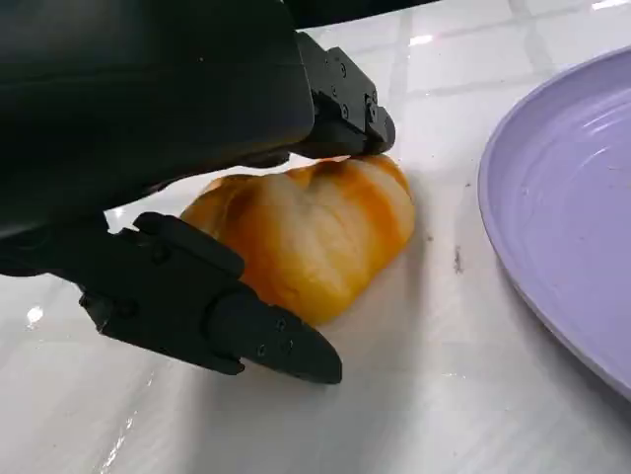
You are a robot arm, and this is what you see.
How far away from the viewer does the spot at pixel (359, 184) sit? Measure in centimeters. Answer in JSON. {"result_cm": 14.9}
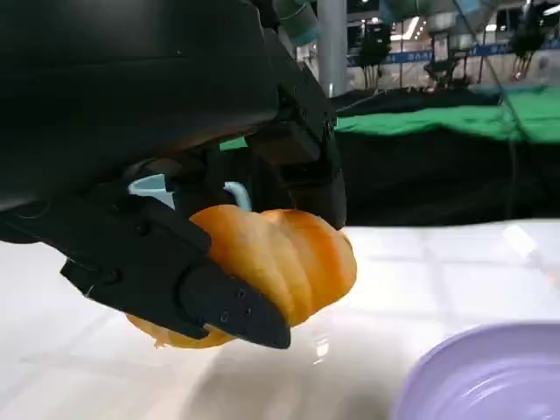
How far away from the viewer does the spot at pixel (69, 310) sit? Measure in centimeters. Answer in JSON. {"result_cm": 28.9}
